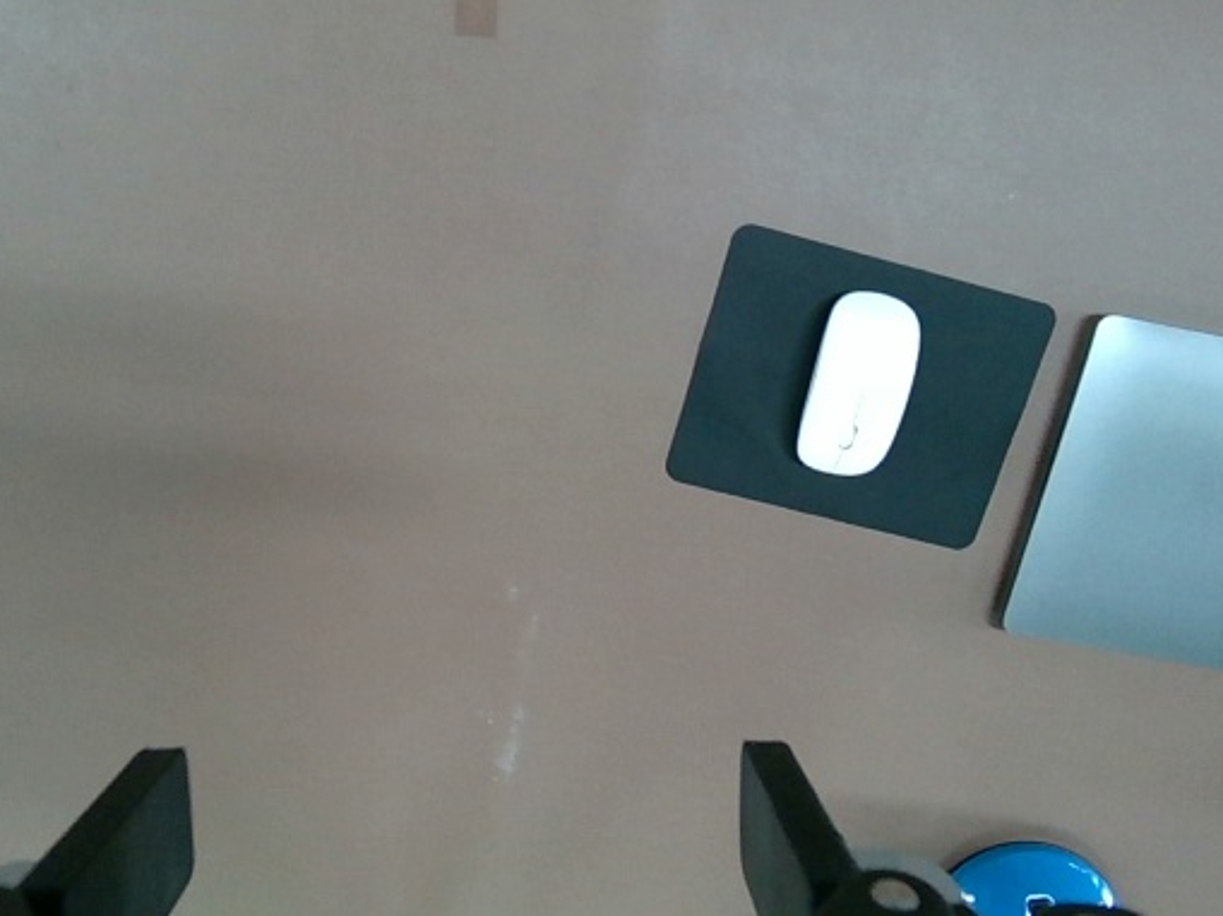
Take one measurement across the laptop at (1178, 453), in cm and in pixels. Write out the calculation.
Physical size ≈ 21.3 cm
Edge pixels: (1143, 655), (1200, 333)
Size in the image = √((1200 − 1143)² + (655 − 333)²) = 327 px
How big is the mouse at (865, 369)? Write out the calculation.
Physical size ≈ 11.1 cm
Edge pixels: (837, 473), (885, 295)
Size in the image = √((885 − 837)² + (473 − 295)²) = 184 px
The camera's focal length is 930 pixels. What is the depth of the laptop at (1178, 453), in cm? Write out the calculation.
Depth = focal length × physical size ÷ size in the image = 930 × 21.3 ÷ 327 = 60.6 cm
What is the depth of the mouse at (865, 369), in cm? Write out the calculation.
Depth = focal length × physical size ÷ size in the image = 930 × 11.1 ÷ 184 = 56.1 cm
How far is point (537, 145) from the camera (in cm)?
53.8
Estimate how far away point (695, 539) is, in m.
0.593
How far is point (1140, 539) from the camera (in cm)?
59.1
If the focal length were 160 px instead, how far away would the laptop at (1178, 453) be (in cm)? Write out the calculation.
Depth = focal length × physical size ÷ size in the image = 160 × 21.3 ÷ 327 = 10.4 cm
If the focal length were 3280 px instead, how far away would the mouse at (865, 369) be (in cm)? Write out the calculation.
Depth = focal length × physical size ÷ size in the image = 3280 × 11.1 ÷ 184 = 197.9 cm
